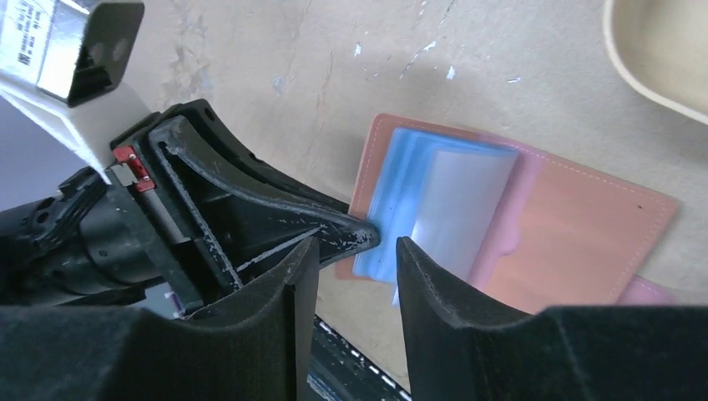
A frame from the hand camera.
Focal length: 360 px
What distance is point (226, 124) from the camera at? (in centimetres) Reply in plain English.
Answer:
It's roughly 35.2 centimeters from the lens.
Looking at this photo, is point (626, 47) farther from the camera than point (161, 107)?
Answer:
no
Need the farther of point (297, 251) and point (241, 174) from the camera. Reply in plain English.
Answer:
The more distant is point (241, 174).
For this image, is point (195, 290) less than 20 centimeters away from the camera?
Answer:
yes
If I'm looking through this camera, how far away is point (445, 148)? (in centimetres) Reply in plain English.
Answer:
Around 17.7 centimeters.
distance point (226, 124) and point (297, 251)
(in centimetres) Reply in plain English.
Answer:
That's roughly 26.9 centimeters.
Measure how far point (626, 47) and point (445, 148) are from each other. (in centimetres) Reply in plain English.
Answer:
About 8.8 centimeters.
